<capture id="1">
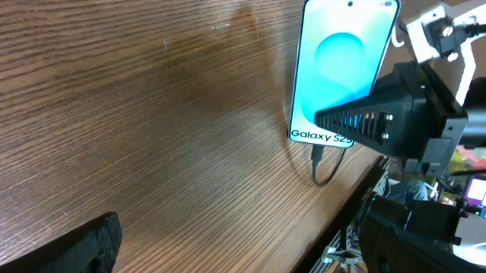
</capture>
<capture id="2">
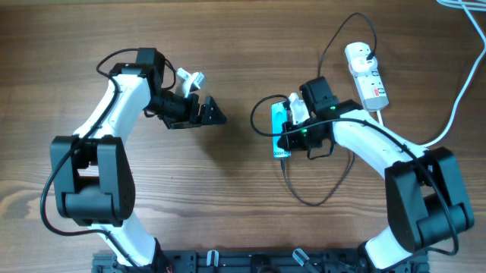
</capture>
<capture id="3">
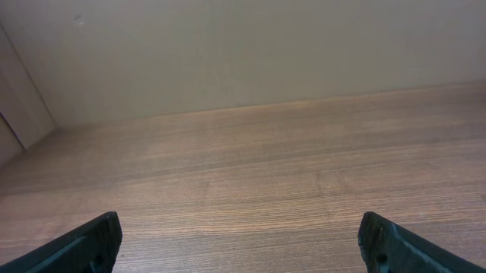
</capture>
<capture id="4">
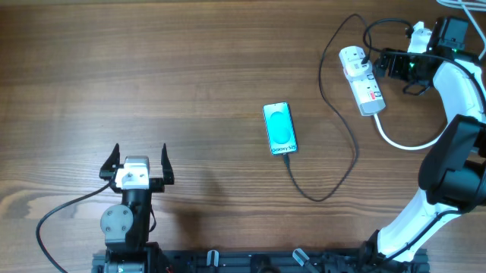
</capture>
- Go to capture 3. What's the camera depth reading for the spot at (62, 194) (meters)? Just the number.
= 0.40
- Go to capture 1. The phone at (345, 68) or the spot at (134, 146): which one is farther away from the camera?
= phone at (345, 68)
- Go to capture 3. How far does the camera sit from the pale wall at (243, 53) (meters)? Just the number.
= 0.56
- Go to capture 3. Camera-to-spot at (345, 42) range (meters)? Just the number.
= 0.54
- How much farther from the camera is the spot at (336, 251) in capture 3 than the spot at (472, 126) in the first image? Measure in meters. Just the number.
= 0.06
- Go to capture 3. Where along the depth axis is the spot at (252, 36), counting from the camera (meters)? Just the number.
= 0.54
